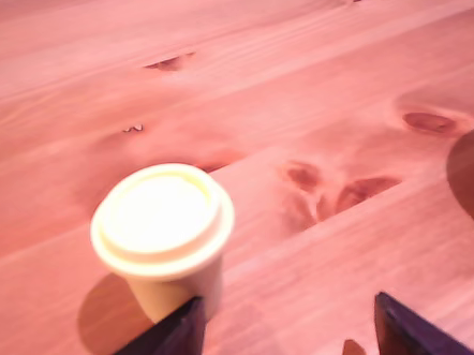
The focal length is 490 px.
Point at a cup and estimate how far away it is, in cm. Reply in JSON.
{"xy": [161, 227], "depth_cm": 11.6}
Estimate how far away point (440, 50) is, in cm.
26.1
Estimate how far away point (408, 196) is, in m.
0.184
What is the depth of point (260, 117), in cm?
22.2
